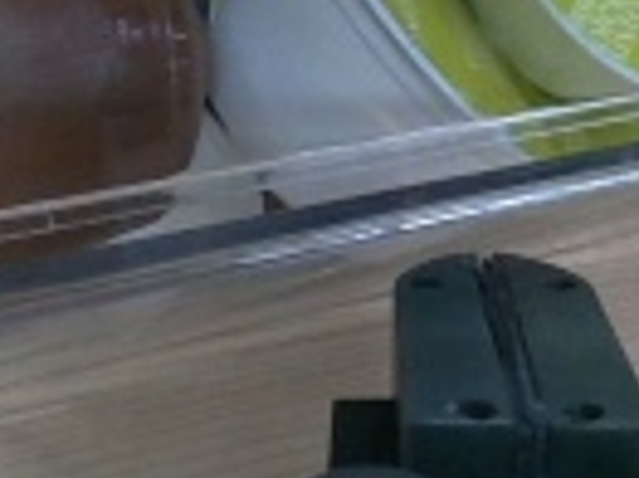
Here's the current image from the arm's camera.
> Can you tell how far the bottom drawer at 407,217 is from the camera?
Approximately 10.3 cm.
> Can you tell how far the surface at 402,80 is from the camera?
Approximately 11.6 cm.
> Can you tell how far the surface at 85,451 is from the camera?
Approximately 16.7 cm.
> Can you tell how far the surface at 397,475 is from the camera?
Approximately 8.1 cm.
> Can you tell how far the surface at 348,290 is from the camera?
Approximately 19.3 cm.
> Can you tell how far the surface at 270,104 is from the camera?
Approximately 12.8 cm.
